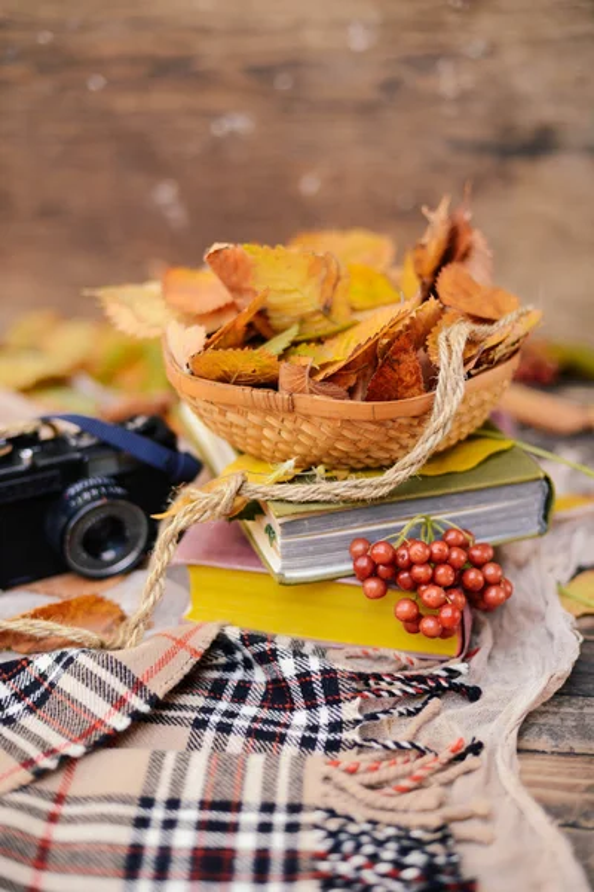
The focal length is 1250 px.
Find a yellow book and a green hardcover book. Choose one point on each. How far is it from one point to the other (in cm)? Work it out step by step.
Yellow book: at (293, 605), depth ≈ 79.3 cm
Green hardcover book: at (441, 497), depth ≈ 78.7 cm
Gap in the image plane ≈ 11.6 cm
Depth gap = 79.3 - 78.7 = 0.6 cm
Distance = sqrt(gap in the image plane^2 + depth gap^2) = sqrt(11.6^2 + 0.6^2) = 11.6 cm
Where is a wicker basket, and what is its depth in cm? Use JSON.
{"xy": [328, 418], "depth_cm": 74.0}
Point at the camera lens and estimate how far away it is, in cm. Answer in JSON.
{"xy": [98, 528], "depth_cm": 86.3}
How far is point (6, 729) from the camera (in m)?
0.701
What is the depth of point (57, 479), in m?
0.838
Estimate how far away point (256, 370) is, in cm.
75.6
